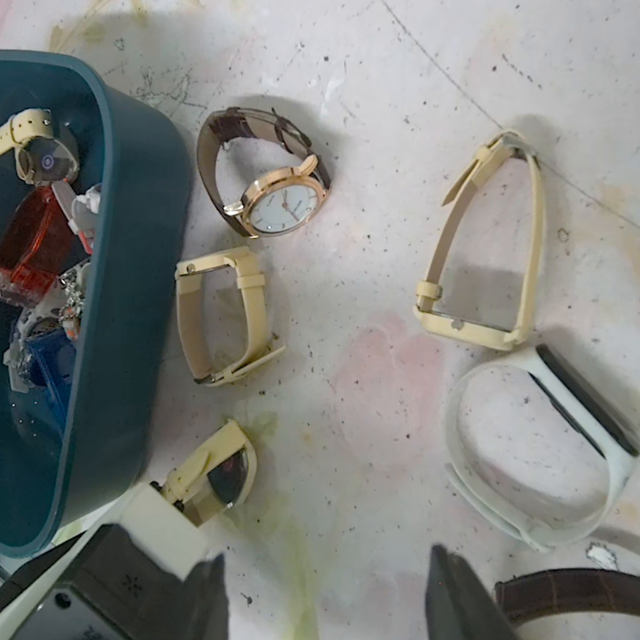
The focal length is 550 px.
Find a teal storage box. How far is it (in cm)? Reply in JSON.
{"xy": [13, 480], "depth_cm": 34.5}
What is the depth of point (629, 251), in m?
0.198
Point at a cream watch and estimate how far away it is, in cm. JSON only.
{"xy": [240, 260], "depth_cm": 26.7}
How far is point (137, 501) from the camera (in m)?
0.158
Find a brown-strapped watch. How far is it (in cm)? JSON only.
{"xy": [283, 199], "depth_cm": 25.3}
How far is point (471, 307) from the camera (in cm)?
22.8
